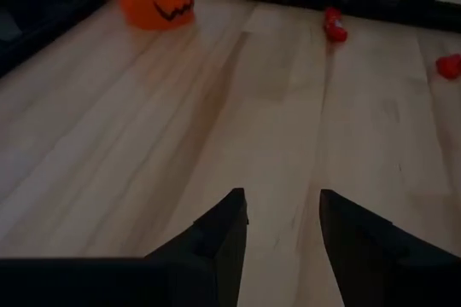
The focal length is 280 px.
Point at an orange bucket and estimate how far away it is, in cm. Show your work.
Position in the image: (152, 14)
Endpoints: (125, 14), (193, 14)
Apparent size = 193 - 125 = 68 px
Actual size ≈ 10.0 cm
Distance = focal length × actual size / apparent size = 280 × 10.0 / 68 = 41.2 cm
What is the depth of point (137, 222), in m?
0.229
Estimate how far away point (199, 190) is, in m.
0.252
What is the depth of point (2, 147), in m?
0.270
